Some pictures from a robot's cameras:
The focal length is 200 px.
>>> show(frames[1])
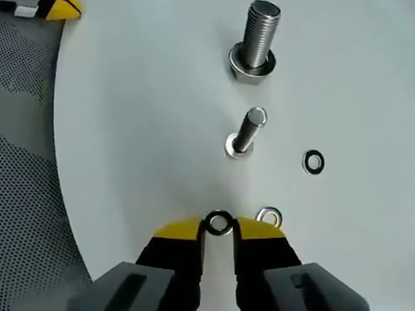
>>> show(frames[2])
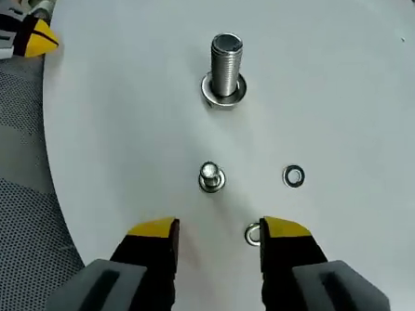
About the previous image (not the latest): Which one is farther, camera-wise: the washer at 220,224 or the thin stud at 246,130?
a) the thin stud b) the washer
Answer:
b
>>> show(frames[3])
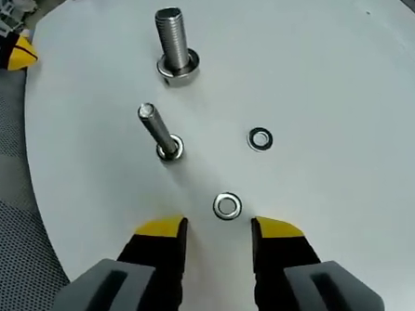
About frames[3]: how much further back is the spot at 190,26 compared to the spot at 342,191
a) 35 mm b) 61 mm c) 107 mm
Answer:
b
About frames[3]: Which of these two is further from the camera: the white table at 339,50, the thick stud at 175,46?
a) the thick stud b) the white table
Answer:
b
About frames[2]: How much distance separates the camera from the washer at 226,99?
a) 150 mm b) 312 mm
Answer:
a
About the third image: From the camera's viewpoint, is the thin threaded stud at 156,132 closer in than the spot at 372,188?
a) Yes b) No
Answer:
a
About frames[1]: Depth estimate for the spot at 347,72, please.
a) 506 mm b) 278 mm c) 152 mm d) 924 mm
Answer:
c
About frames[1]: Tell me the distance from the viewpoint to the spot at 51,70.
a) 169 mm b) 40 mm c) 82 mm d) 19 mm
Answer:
a
